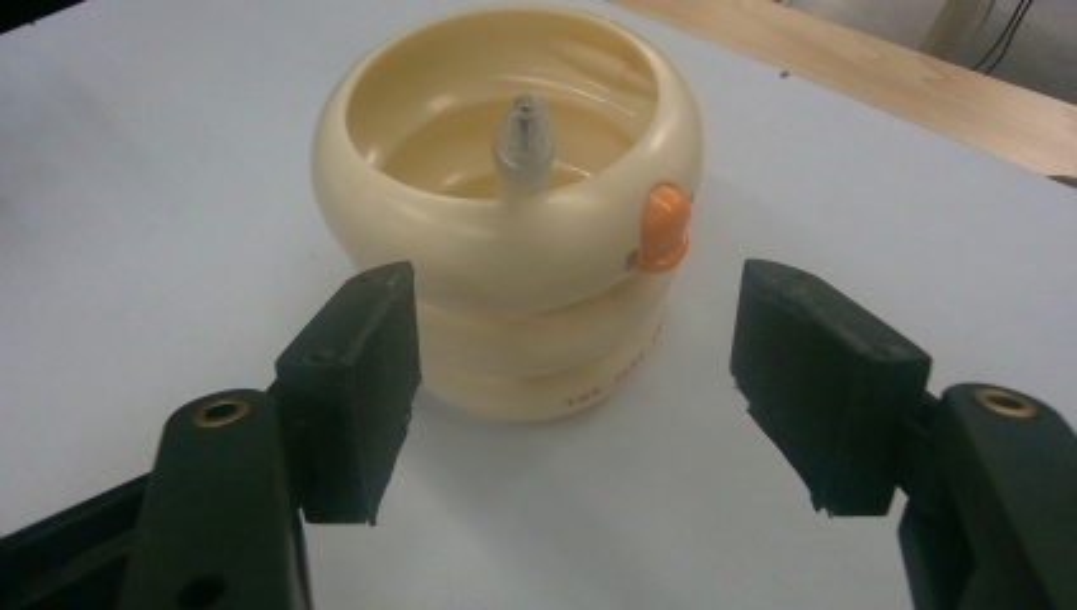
What depth would a depth sensor at the camera report for the small orange knob (centimeters)?
12.4 cm.
The small orange knob — real length (centimeters)?
2.0 cm.
